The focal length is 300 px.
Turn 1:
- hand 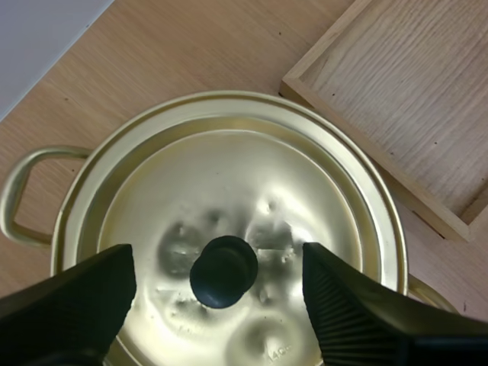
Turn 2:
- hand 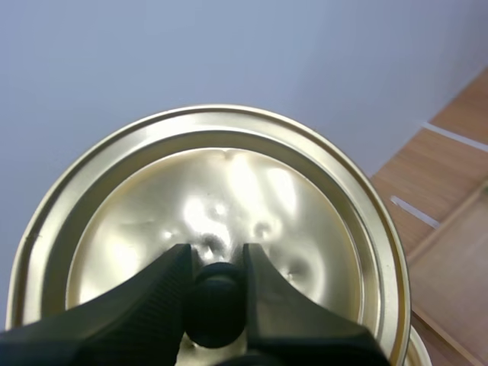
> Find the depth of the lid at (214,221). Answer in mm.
Somewhere near 143 mm.
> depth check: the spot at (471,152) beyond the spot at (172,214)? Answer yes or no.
Yes
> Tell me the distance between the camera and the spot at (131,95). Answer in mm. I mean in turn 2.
Roughly 254 mm from the viewpoint.
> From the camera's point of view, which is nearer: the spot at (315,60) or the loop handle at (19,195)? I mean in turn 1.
Pretty sure it's the loop handle at (19,195).
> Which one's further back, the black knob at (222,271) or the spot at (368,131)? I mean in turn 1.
The spot at (368,131) is more distant.
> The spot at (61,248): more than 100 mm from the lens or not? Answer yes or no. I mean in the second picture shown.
Yes
